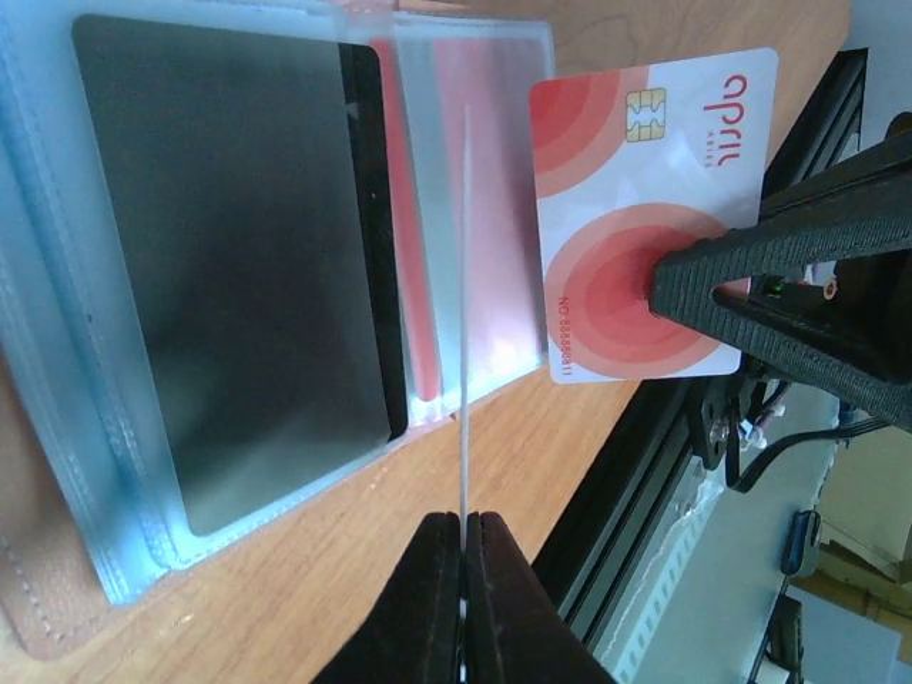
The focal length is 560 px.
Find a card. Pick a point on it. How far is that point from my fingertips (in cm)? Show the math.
Where the fingertips would meet: at (459, 547), depth ≈ 9.5 cm
Card: at (650, 153), depth ≈ 13.2 cm
Ahead = object depth - fingertip depth = 13.2 - 9.5 = 3.7 cm
Right of the fingertips ≈ 4.6 cm
Down from the fingertips ≈ -8.0 cm
Straight-line distance = √(ahead² + right² + down²) = √(3.7² + 4.6² + (-8.0)²) = 9.9 cm
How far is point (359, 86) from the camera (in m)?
0.110
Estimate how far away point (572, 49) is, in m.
0.179
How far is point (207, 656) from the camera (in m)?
0.119
